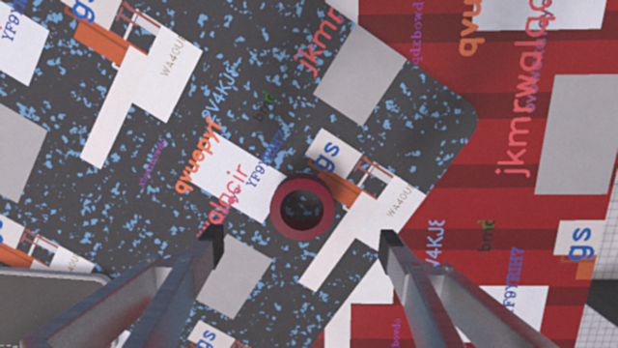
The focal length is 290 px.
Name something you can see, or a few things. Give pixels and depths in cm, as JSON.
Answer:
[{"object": "phone", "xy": [40, 299], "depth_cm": 24.2}]

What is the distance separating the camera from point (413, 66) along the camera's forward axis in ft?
0.664

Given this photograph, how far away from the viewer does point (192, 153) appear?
219mm

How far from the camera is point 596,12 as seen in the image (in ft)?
0.638

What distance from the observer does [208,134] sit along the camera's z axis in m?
0.216

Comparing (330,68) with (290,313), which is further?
(290,313)

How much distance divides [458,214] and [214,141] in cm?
19.8

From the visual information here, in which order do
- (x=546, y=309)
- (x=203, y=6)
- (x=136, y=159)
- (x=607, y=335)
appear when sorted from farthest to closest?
1. (x=607, y=335)
2. (x=546, y=309)
3. (x=136, y=159)
4. (x=203, y=6)

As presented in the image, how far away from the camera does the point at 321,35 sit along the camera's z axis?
199 mm

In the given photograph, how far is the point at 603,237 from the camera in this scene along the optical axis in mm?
1078

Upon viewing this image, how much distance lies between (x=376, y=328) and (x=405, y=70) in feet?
0.708

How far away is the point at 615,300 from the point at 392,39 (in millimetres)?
1379

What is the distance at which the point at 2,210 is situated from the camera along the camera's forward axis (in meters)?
0.233

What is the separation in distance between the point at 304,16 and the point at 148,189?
0.573ft

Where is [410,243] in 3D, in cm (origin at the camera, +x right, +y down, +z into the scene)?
(8.3, 5.6, 23.5)

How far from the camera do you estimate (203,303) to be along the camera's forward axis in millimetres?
249

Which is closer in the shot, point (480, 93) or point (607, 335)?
point (480, 93)

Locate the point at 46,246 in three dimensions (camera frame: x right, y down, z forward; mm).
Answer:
(-218, 61, 240)
